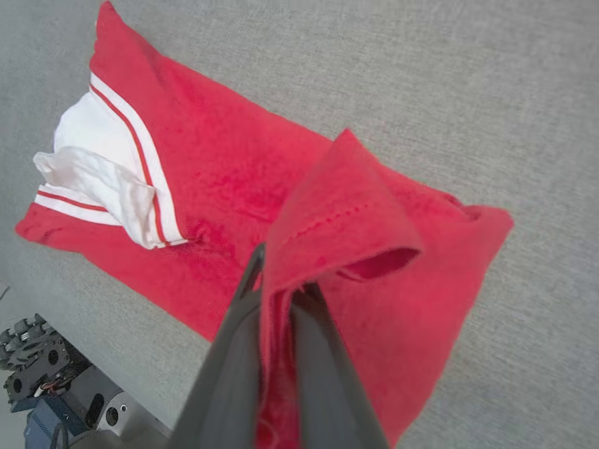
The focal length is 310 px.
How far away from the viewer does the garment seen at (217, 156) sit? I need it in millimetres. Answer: 190 millimetres
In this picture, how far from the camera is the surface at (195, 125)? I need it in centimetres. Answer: 19.5 centimetres
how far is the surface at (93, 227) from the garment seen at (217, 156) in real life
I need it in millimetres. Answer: 114 millimetres
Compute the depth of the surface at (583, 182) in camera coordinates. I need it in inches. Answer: 6.2 inches
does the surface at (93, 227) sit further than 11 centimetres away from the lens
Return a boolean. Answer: True
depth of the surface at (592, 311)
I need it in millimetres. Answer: 151 millimetres
